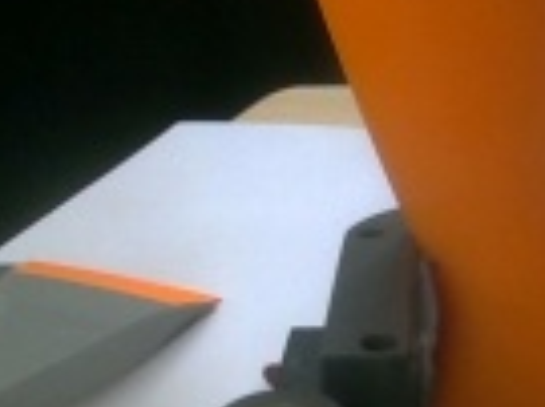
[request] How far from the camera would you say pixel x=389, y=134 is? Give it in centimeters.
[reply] ~8.9 cm
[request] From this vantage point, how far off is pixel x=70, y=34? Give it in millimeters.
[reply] ~1358 mm
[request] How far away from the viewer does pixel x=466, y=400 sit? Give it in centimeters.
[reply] ~9.0 cm
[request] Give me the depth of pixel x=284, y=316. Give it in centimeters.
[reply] ~40.0 cm
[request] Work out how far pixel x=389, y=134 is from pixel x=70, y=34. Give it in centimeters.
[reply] ~132.5 cm
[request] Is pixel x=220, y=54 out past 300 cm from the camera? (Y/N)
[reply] N
